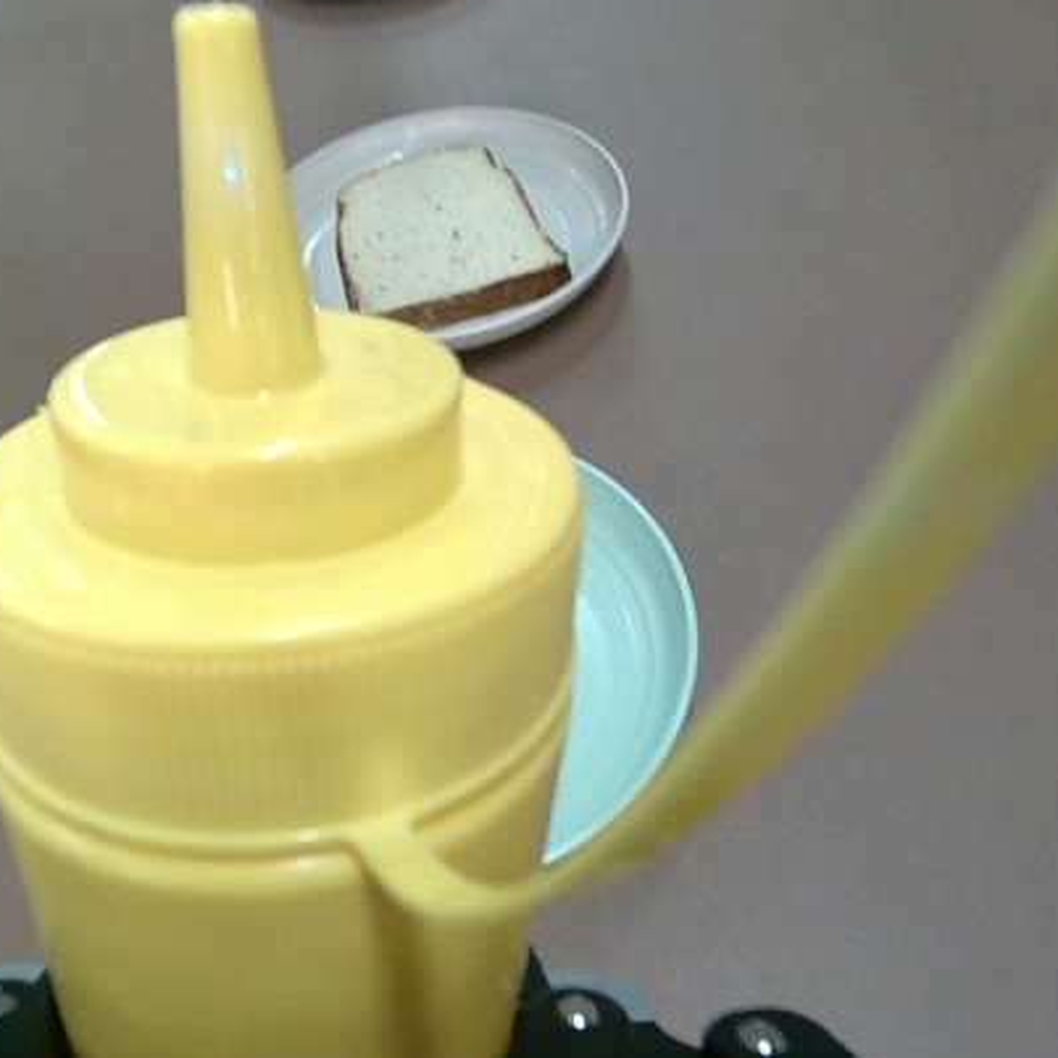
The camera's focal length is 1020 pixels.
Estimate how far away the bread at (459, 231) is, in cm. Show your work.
Actual size ≈ 10.3 cm
Edge pixels: (340, 266), (533, 211)
Apparent size = √((533 − 340)² + (266 − 211)²) = 201 px
Distance = focal length × actual size / apparent size = 1020 × 10.3 / 201 = 52.3 cm
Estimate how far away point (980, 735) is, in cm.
33.6
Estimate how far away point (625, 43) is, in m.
0.65
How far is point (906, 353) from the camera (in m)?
0.45
